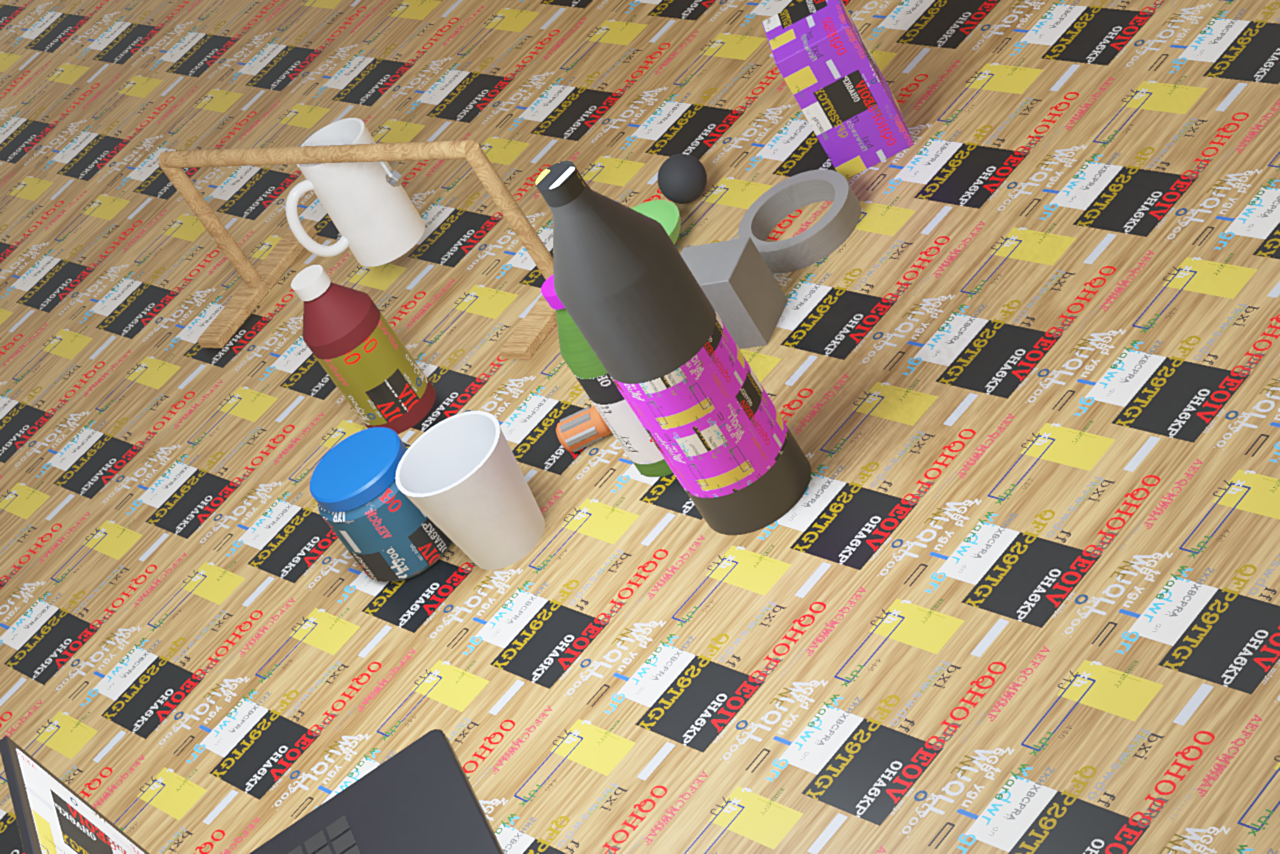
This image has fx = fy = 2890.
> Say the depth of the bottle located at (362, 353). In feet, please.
7.8 feet
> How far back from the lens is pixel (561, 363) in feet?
7.9 feet
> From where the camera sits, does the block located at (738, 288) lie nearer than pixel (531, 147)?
Yes
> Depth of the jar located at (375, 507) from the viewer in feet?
7.3 feet
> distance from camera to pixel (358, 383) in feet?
7.9 feet
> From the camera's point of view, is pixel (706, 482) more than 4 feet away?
Yes
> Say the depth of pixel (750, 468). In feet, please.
6.8 feet
